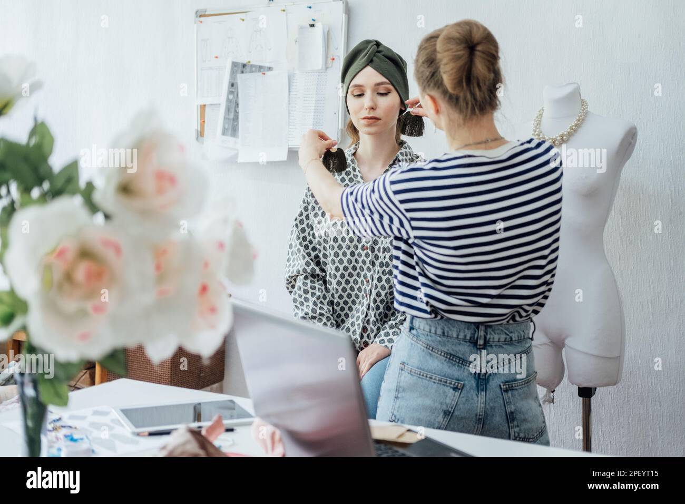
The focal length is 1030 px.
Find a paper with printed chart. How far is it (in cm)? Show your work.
Position in the image: (263, 116)
Edges: (262, 162), (264, 72)
Size in pixels = √((264 - 262)² + (162 - 72)²) = 90 px
True size ≈ 29.0 cm
Distance = focal length · true size / size in pixels = 1030 · 29.0 / 90 = 331.9 cm
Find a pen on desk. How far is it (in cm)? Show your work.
Position in the image: (174, 429)
Edges: (137, 434), (235, 429)
Size in pixels = √((235 - 137)² + (434 - 429)²) = 98 px
True size ≈ 16.7 cm
Distance = focal length · true size / size in pixels = 1030 · 16.7 / 98 = 175.5 cm
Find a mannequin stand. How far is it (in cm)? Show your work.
Position in the image: (586, 415)
Edges: (586, 387), (587, 451)
Size in pixels = √((587 - 586)² + (451 - 387)²) = 64 px
True size ≈ 15.6 cm
Distance = focal length · true size / size in pixels = 1030 · 15.6 / 64 = 251.1 cm
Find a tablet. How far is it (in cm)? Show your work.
Position in the image: (180, 415)
Edges: (119, 418), (251, 414)
Size in pixels = √((251 - 119)² + (418 - 414)²) = 132 px
True size ≈ 23.4 cm
Distance = focal length · true size / size in pixels = 1030 · 23.4 / 132 = 182.6 cm
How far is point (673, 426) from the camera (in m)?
2.790
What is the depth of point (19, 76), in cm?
137.7
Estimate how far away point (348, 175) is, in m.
2.500
